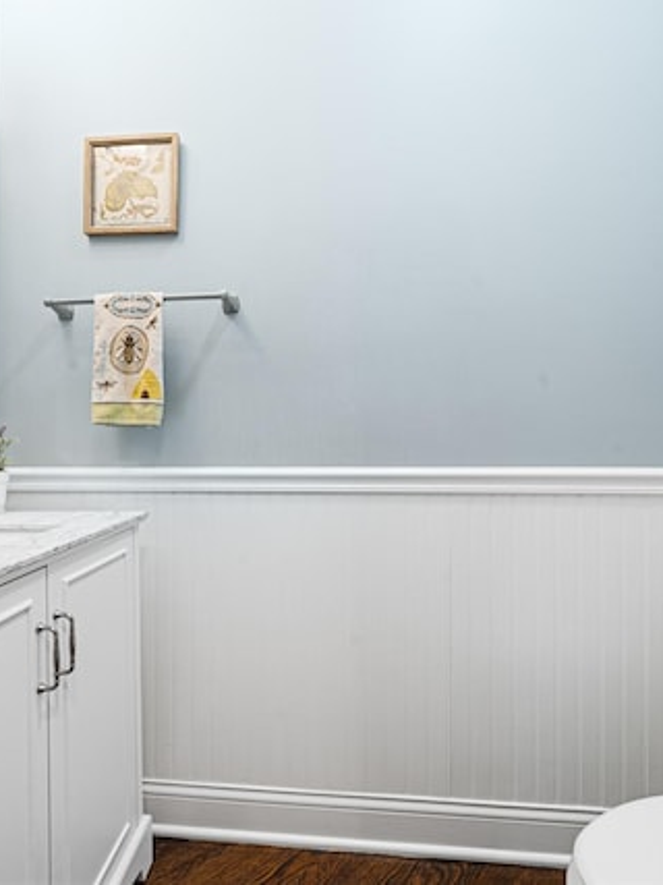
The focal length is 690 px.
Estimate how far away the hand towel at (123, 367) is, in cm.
167.7
